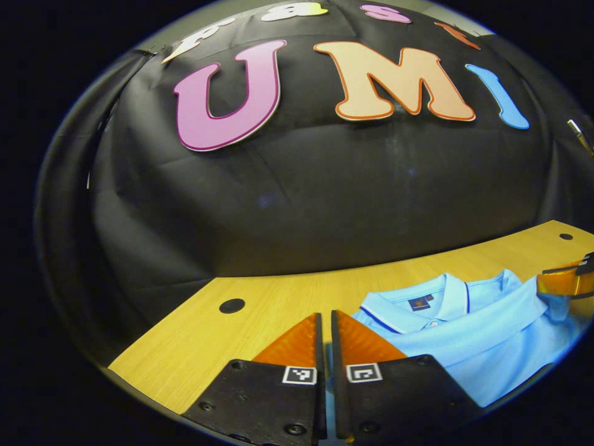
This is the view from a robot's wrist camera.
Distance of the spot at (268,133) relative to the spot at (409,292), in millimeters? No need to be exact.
about 404 mm
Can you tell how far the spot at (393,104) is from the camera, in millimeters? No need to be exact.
about 280 mm
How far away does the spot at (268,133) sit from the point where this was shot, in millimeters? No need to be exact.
about 343 mm
